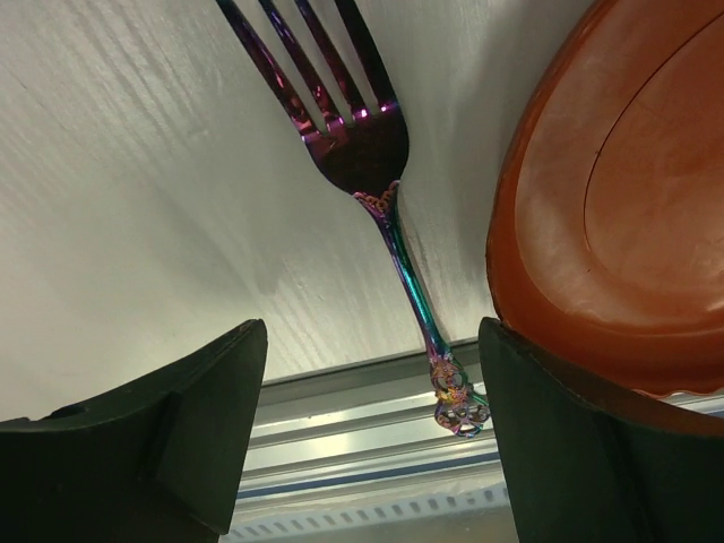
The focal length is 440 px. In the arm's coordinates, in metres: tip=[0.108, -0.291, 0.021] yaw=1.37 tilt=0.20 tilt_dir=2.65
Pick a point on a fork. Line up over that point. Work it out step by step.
Fork: at (360, 153)
Spot straight below the gripper: (368, 304)
Error right in the image: about -0.002 m
Error up in the image: about 0.059 m
Image right, in the arm's axes = (cos(yaw), sin(yaw)) = (cos(1.37), sin(1.37)) = (0.199, 0.980)
Image up, in the arm's axes = (-sin(yaw), cos(yaw)) = (-0.980, 0.199)
Move = error right * image right + error up * image up = -0.002 * (0.199, 0.980) + 0.059 * (-0.980, 0.199) = (-0.058, 0.010) m
Target = tip + move = (0.108, -0.291) + (-0.058, 0.010) = (0.050, -0.281) m
Distance to move = sqrt((-0.058)^2 + 0.010^2) = 0.059 m
Lined up already (within 0.02 m)? 0.059 >= 0.02, so no
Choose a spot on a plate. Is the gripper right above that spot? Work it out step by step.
Plate: at (606, 232)
Spot straight below the gripper: (368, 304)
Error right in the image: about 0.075 m
Error up in the image: about 0.029 m
Image right, in the arm's axes = (cos(yaw), sin(yaw)) = (cos(1.37), sin(1.37)) = (0.199, 0.980)
Image up, in the arm's axes = (-sin(yaw), cos(yaw)) = (-0.980, 0.199)
Move = error right * image right + error up * image up = 0.075 * (0.199, 0.980) + 0.029 * (-0.980, 0.199) = (-0.013, 0.079) m
Target = tip + move = (0.108, -0.291) + (-0.013, 0.079) = (0.095, -0.212) m
Distance to move = sqrt((-0.013)^2 + 0.079^2) = 0.080 m
Lined up (within 0.02 m)? 0.080 >= 0.02, so no
